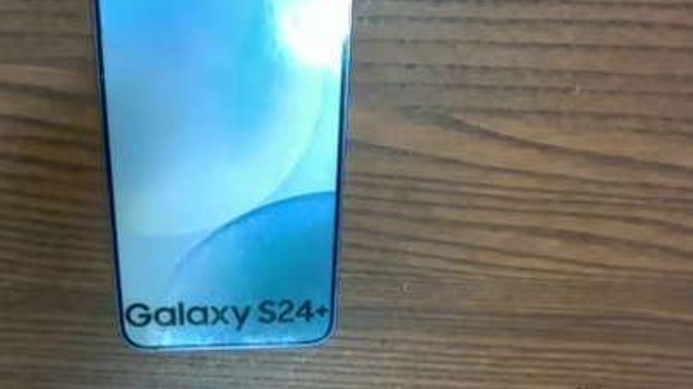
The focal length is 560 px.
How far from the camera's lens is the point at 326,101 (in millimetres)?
180

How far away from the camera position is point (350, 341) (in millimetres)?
210

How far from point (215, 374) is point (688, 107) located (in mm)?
199

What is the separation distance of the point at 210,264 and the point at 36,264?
0.059 meters

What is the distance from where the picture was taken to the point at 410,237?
0.669ft

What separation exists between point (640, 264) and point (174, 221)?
0.180m

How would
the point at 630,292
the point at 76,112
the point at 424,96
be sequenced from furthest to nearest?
1. the point at 630,292
2. the point at 424,96
3. the point at 76,112

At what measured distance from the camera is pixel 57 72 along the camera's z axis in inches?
6.55

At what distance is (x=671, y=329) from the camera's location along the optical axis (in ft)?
0.783

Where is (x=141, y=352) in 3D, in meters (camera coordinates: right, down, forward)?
(-0.075, 0.057, 0.194)

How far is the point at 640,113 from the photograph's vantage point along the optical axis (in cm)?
20.9

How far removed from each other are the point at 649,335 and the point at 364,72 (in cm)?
16.3

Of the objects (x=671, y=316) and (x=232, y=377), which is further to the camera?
(x=671, y=316)

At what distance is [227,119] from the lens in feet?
0.572

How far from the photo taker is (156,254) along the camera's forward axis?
0.179 m

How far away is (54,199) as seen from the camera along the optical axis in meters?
0.175

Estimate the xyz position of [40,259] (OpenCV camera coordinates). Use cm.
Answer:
(-10.3, 2.2, 17.9)

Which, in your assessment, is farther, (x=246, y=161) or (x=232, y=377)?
(x=232, y=377)

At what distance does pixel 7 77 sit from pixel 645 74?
0.211 metres

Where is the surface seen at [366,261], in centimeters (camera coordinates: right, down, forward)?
(0.7, 2.4, 20.3)

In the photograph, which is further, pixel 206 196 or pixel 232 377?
pixel 232 377

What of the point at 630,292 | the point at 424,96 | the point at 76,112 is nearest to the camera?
the point at 76,112

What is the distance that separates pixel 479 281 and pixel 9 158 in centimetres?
16.9
